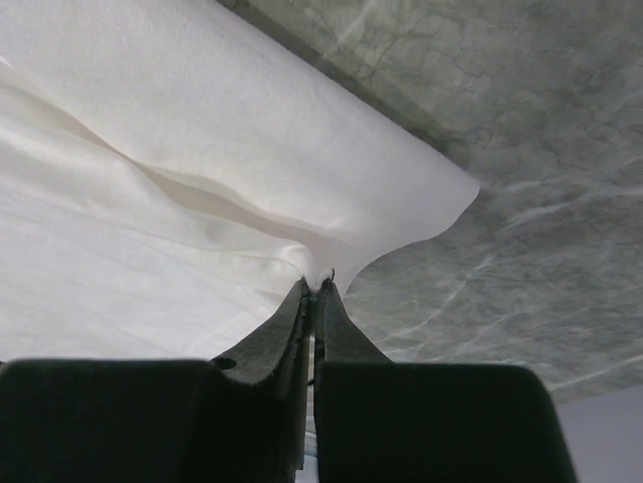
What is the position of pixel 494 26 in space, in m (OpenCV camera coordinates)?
(0.042, -0.054, 0.100)

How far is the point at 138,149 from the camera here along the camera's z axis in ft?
0.464

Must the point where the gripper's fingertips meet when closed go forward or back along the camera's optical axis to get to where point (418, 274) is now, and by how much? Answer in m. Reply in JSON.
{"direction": "forward", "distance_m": 0.033}

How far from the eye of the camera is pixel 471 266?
175 millimetres

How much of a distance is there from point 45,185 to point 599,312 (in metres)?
0.256

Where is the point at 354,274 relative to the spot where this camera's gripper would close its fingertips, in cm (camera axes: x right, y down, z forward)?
(1.7, -0.2, 3.5)

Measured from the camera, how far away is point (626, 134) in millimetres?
119

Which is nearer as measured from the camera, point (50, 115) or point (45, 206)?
point (50, 115)

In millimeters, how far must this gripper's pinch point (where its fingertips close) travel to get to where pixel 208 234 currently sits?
55

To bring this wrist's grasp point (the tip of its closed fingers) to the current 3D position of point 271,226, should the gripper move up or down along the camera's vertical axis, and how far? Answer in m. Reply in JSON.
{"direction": "up", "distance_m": 0.024}

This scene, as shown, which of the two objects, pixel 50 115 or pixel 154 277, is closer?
pixel 50 115

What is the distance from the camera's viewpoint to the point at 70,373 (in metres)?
0.033

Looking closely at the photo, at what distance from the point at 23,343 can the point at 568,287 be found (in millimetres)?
366

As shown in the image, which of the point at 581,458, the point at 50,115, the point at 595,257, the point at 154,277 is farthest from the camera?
the point at 581,458

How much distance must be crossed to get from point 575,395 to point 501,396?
30.1cm

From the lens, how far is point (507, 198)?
14.3 cm

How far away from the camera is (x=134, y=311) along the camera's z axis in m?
0.239

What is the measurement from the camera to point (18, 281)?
0.226 m

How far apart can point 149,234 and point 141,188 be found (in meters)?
0.028

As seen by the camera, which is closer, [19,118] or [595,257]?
[19,118]

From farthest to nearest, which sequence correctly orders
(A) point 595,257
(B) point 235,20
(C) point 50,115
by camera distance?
(A) point 595,257 → (C) point 50,115 → (B) point 235,20

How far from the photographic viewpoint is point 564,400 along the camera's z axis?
0.915 feet

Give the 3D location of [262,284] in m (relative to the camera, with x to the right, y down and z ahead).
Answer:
(-0.032, 0.021, 0.189)

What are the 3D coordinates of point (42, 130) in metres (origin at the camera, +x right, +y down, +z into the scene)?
(-0.102, -0.039, 0.139)

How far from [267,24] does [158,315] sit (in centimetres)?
19.1

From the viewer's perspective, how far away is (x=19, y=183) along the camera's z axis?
15.9cm

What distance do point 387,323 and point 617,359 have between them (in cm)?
13.6
